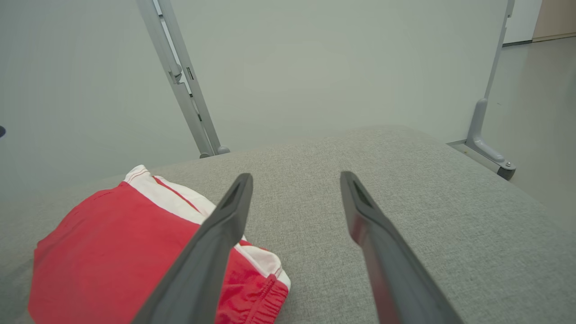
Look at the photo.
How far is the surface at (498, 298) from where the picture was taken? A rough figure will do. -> 6 in
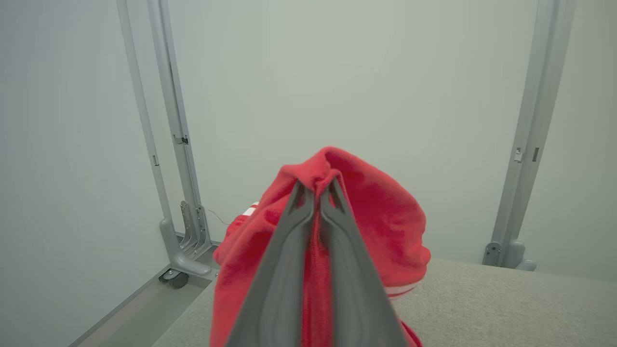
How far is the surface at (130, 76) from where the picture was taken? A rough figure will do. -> 25 in
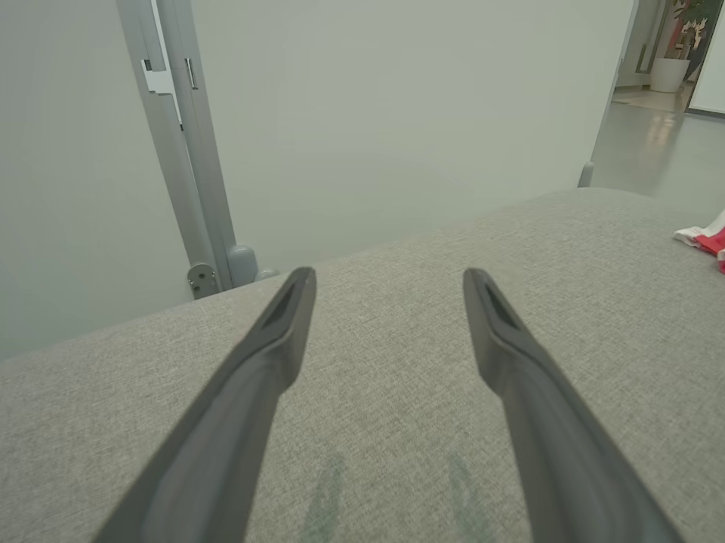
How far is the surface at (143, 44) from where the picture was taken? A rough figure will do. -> 16 in
